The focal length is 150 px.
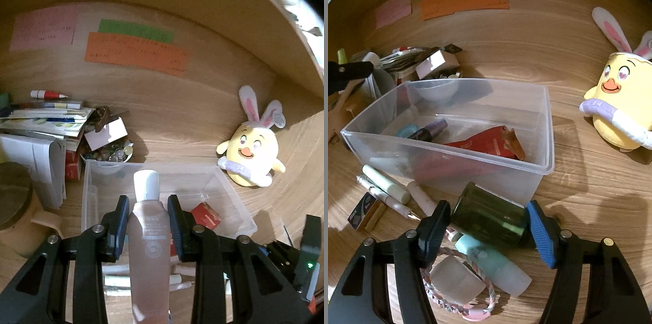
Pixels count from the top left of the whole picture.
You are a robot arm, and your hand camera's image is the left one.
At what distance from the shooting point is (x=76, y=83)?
0.767ft

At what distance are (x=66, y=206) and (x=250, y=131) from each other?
17.72 inches

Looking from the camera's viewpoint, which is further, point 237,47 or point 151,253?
point 237,47

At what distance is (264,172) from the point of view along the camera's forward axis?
34.0 centimetres

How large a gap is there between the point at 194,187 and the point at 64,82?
13.87 inches

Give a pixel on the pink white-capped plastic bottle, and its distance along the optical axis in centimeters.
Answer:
(149,239), 9.4 centimeters

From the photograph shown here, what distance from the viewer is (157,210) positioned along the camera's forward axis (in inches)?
4.10

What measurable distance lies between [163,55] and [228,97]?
20.9cm

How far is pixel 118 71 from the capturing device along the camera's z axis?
25.0cm

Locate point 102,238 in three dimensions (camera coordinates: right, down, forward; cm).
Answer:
(-3.1, 4.2, 7.1)

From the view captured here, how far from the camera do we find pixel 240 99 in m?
0.364

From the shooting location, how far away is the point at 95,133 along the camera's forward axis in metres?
0.242

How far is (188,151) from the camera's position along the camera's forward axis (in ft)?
1.449

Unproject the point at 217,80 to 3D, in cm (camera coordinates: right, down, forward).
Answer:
(14.0, -19.7, 31.9)

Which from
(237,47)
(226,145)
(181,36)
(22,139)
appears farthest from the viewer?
(226,145)

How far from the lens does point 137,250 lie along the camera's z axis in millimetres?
96

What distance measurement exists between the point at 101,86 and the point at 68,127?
136 mm

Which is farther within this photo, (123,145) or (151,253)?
(123,145)
